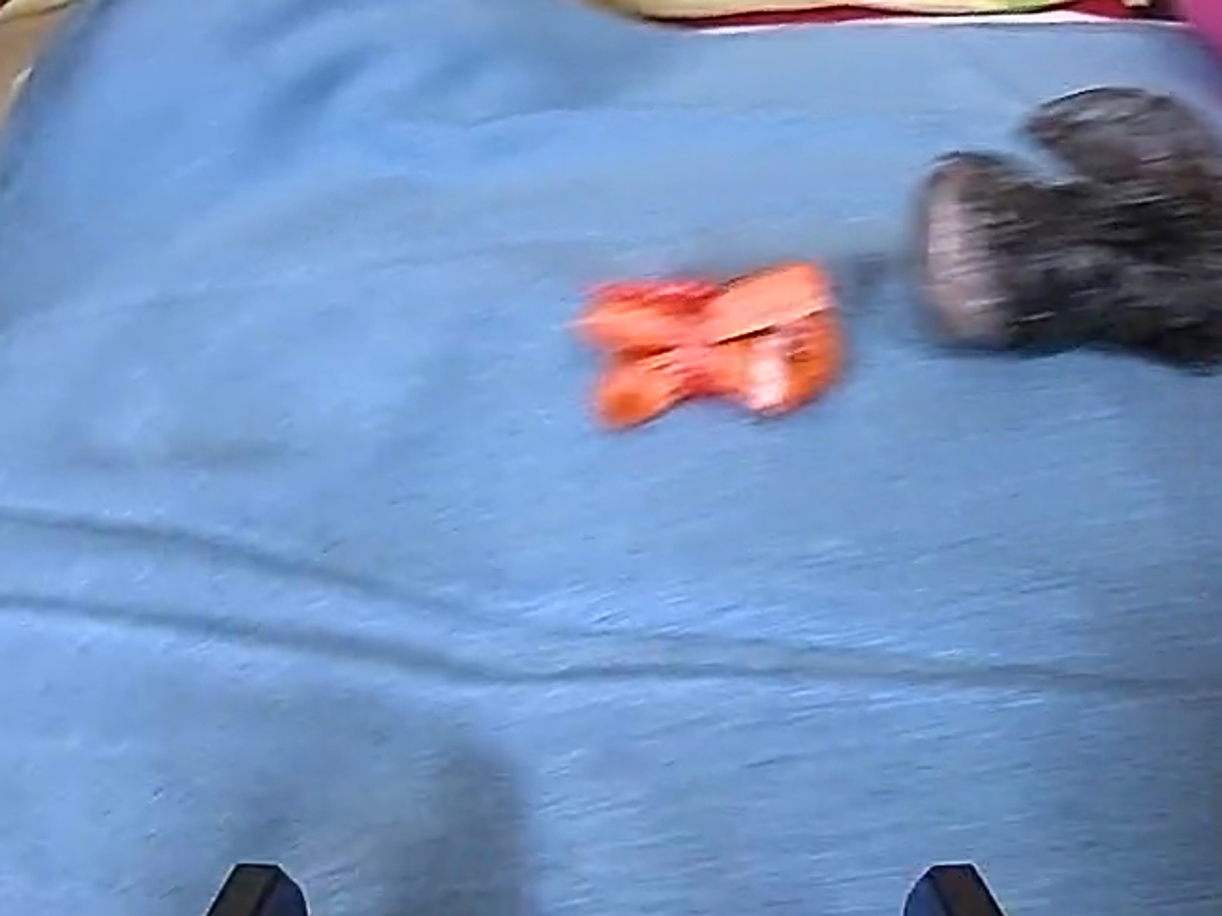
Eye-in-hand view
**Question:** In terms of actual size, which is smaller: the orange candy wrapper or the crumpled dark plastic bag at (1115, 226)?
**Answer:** The orange candy wrapper.

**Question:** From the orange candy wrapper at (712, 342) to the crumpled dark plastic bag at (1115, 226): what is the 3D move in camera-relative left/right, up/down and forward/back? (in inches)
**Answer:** 4.6 in right, 1.3 in up, 1.1 in back.

